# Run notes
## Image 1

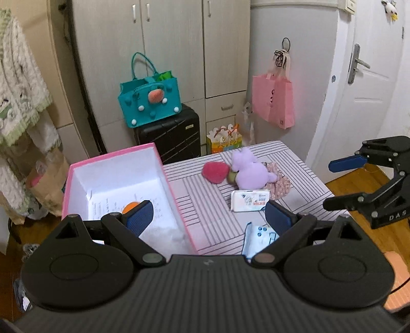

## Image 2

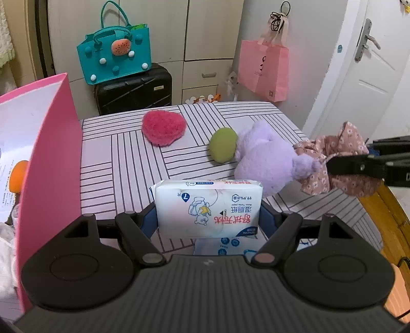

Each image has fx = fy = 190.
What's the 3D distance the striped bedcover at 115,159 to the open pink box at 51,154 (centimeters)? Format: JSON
{"answer_cm": 11.7}
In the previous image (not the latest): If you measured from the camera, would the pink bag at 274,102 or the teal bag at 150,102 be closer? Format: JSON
{"answer": "teal bag"}
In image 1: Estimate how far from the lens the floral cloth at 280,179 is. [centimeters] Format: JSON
{"answer_cm": 43.0}
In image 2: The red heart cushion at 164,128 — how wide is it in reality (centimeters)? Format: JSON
{"answer_cm": 6.4}
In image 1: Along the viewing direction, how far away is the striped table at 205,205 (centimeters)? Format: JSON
{"answer_cm": 41.4}
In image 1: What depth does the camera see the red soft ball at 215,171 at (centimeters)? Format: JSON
{"answer_cm": 45.1}
